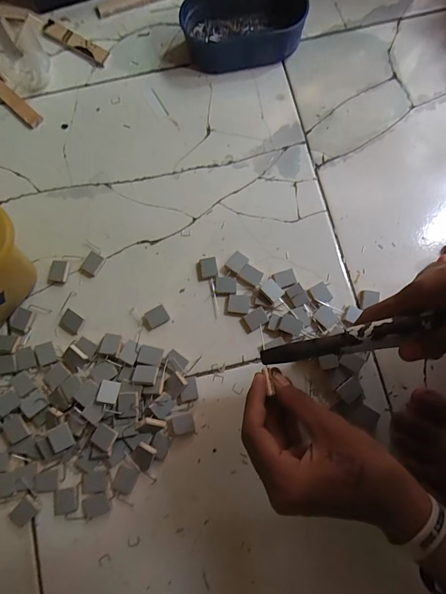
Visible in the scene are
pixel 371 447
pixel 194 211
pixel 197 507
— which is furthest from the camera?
pixel 194 211

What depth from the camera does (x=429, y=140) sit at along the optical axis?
44.5cm

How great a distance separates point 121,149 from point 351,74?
31.5 centimetres

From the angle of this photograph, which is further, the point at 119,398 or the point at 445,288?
the point at 119,398

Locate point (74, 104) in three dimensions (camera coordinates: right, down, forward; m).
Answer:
(-0.190, -0.249, 0.469)

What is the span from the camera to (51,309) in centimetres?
41.0

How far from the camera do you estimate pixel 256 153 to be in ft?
1.458

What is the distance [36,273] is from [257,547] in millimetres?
390

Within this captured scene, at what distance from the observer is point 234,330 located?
39.7 centimetres

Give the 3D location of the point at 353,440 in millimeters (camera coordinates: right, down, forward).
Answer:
(95, 104, 242)

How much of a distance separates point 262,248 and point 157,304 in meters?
0.140

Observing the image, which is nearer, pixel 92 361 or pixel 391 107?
pixel 92 361

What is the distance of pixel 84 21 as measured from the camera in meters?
0.495

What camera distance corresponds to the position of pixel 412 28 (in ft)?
1.545

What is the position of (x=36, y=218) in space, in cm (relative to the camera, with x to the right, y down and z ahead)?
(-22.6, -9.5, 43.9)

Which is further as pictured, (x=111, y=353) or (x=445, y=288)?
(x=111, y=353)

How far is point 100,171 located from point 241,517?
17.13 inches

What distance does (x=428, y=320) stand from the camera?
0.254 m

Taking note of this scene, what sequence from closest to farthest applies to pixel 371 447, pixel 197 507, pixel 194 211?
pixel 371 447
pixel 197 507
pixel 194 211

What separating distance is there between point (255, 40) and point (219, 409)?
1.473 ft

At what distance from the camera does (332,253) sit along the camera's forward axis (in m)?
0.411

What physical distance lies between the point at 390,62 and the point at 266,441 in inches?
19.82

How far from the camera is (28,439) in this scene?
372 millimetres
